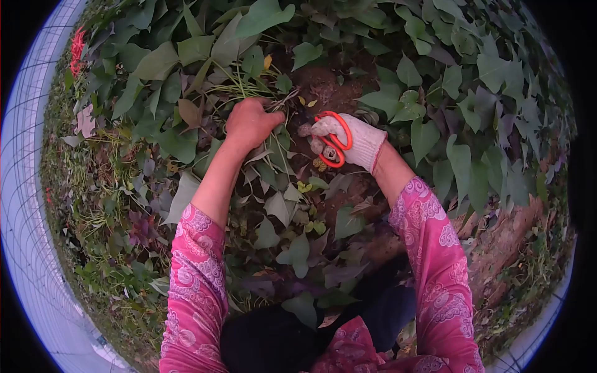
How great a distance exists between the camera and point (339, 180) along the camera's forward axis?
364 mm

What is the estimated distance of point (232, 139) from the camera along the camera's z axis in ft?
0.865

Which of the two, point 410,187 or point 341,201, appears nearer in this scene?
point 410,187

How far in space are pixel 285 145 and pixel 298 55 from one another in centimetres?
15.4

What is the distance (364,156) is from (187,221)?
0.280 metres

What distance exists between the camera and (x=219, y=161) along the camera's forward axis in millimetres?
258

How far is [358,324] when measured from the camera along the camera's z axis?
12.46 inches

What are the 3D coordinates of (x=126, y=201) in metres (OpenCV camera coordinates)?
(-0.614, 0.059, 0.513)

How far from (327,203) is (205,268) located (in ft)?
0.937

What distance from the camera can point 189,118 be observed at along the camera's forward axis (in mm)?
254

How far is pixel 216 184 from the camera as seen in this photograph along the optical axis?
0.828 feet

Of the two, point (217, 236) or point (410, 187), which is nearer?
point (410, 187)

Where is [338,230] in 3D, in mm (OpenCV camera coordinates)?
(85, 81, 329)

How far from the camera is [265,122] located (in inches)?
11.02

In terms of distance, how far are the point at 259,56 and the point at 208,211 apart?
9.15 inches

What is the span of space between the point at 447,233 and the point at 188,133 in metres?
0.429

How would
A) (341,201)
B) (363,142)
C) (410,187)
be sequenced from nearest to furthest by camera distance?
1. (410,187)
2. (363,142)
3. (341,201)

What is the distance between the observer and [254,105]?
27.1cm

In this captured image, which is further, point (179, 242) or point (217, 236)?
point (217, 236)

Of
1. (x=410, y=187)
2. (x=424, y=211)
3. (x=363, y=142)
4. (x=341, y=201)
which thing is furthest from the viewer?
(x=341, y=201)

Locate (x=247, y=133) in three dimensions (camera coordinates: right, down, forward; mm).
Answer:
(-64, -75, 265)

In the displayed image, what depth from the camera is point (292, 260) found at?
0.815 ft

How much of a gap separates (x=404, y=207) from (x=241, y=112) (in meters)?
0.277
